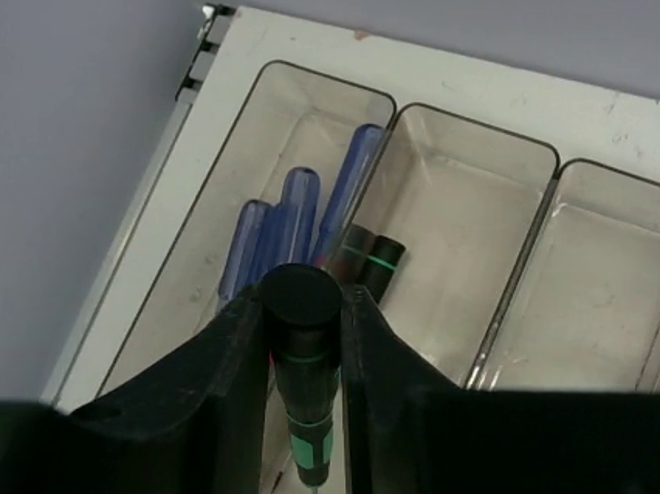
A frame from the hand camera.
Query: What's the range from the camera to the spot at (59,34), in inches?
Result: 13.1
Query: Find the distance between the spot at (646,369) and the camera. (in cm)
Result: 28.3
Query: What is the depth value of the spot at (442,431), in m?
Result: 0.033
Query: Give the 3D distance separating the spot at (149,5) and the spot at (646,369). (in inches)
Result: 13.9
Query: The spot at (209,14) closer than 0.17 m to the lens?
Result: no
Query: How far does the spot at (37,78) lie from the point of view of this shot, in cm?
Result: 32.9
